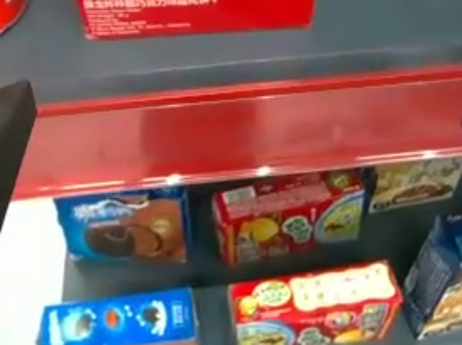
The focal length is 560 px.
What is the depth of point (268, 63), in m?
0.21
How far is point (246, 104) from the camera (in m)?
0.21
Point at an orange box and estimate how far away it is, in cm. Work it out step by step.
Pixel: (312, 310)
Opposite edges: (235, 323), (402, 296)
Apparent size = √((402 − 235)² + (323 − 296)²) = 169 px
Physical size ≈ 14.3 cm
Distance from the camera = focal length × physical size / apparent size = 560 × 14.3 / 169 = 47.4 cm
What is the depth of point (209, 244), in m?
0.59
